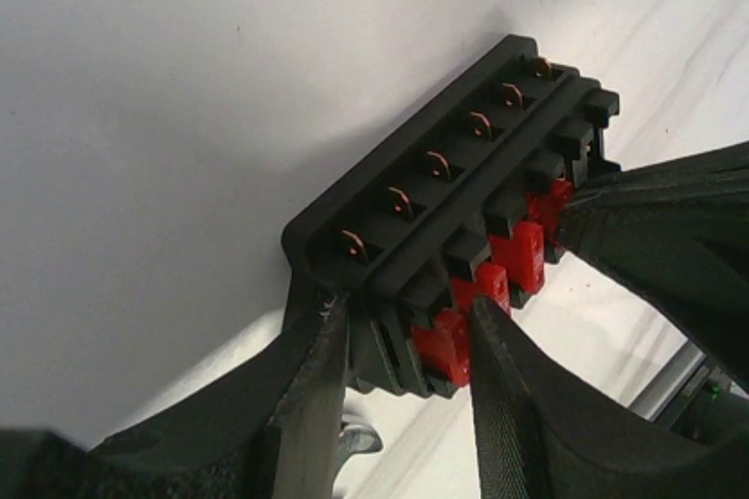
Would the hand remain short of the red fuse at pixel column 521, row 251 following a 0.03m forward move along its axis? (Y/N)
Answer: N
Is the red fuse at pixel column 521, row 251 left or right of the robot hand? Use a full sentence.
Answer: To reach the red fuse at pixel column 521, row 251, the hand has to go right.
